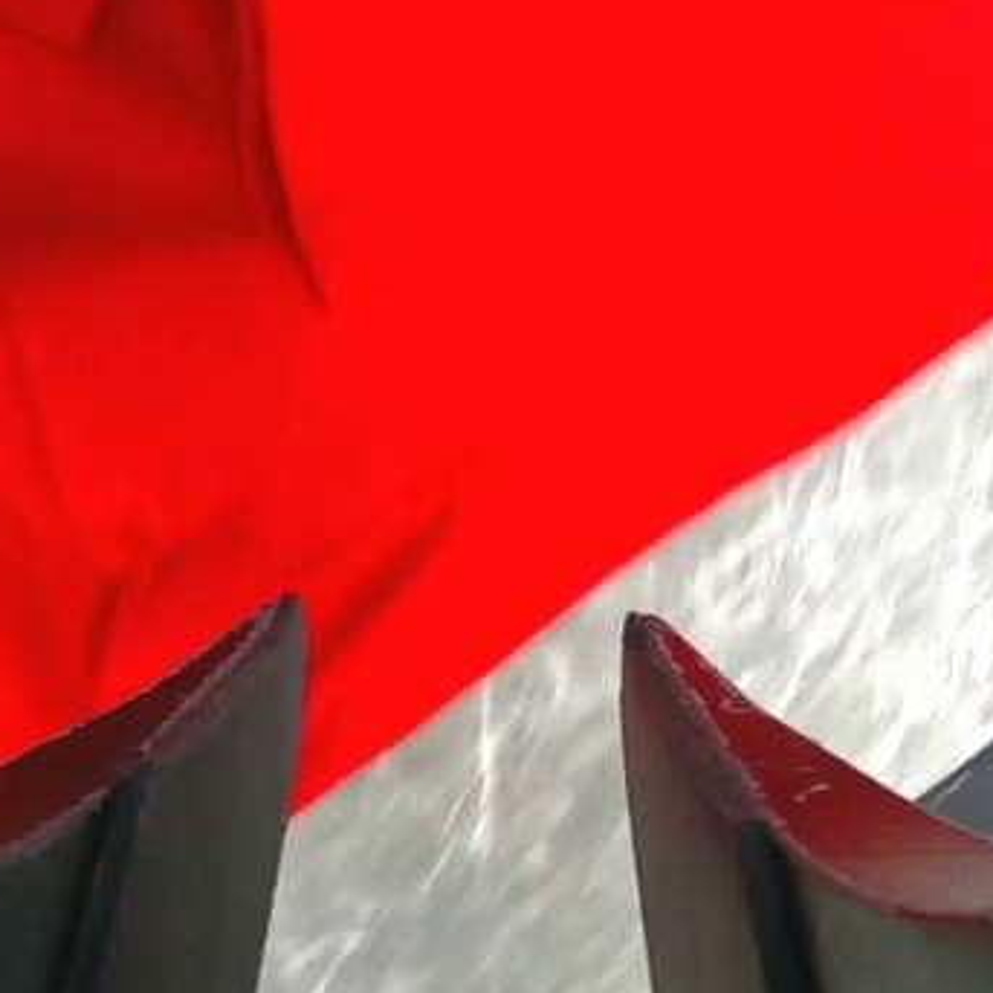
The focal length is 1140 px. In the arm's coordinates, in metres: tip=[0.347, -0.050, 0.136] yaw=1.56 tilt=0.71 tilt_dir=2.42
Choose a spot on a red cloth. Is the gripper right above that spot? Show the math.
Red cloth: at (146, 215)
Spot straight below the gripper: (219, 411)
Error right in the picture ≈ -0.011 m
Error up in the picture ≈ 0.042 m
Picture right, in the arm's axes = (cos(yaw), sin(yaw)) = (cos(1.56), sin(1.56)) = (0.011, 1.000)
Picture up, in the arm's axes = (-sin(yaw), cos(yaw)) = (-1.000, 0.011)
Move = error right × picture right + error up × picture up = -0.011 × (0.011, 1.000) + 0.042 × (-1.000, 0.011) = (-0.042, -0.011) m
Target = tip + move = (0.347, -0.050) + (-0.042, -0.011) = (0.305, -0.061) m
Length of the move = √((-0.042)² + (-0.011)²) = 0.043 m
Lined up (within 0.02 m)? 0.043 ≥ 0.02, so no
